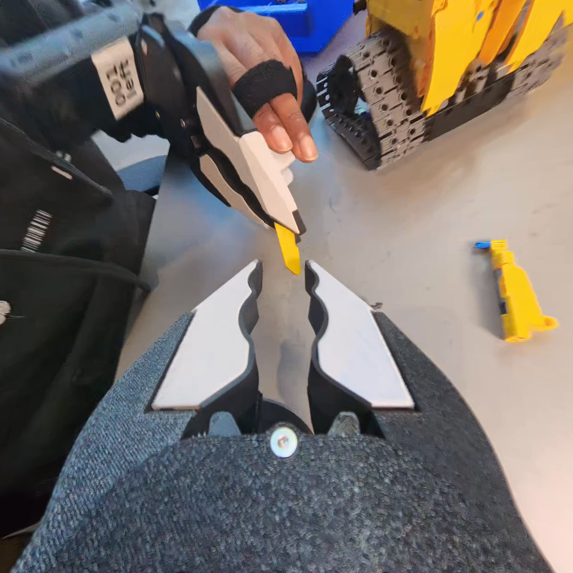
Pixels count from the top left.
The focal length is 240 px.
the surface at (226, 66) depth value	0.152 m.
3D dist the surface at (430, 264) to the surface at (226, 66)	0.193 m.
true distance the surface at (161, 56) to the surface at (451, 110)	0.212 m.
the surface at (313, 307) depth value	0.106 m.
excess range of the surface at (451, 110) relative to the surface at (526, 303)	0.050 m.
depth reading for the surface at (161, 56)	0.142 m.
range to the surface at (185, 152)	0.196 m.
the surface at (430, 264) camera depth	0.182 m.
